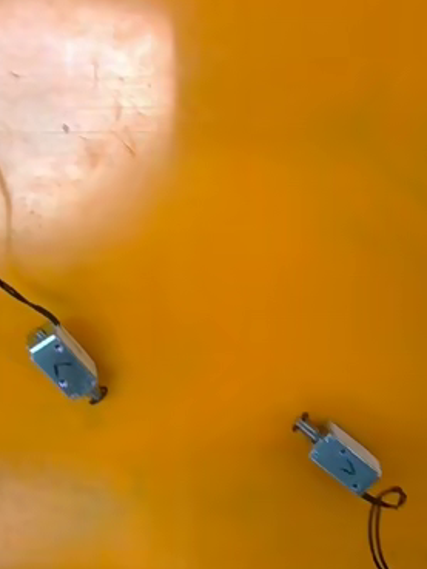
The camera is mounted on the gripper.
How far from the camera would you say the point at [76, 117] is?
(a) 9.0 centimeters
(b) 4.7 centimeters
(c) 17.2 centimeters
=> c
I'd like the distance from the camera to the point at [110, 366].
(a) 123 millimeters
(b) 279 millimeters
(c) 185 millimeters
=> c
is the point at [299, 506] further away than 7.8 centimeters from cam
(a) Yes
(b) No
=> a
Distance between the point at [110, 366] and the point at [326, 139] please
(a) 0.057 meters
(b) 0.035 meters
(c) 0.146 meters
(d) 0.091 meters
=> d
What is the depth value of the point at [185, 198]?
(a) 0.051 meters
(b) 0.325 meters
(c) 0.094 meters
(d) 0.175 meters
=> d
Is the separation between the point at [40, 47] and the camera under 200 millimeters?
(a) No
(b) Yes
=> b
